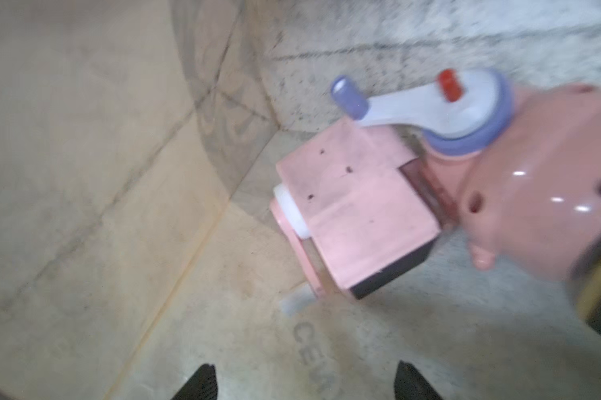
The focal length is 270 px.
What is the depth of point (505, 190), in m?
0.102
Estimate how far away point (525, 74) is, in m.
0.156
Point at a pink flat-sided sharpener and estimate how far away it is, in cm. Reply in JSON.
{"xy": [355, 206], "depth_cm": 12.4}
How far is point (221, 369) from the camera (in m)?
0.154
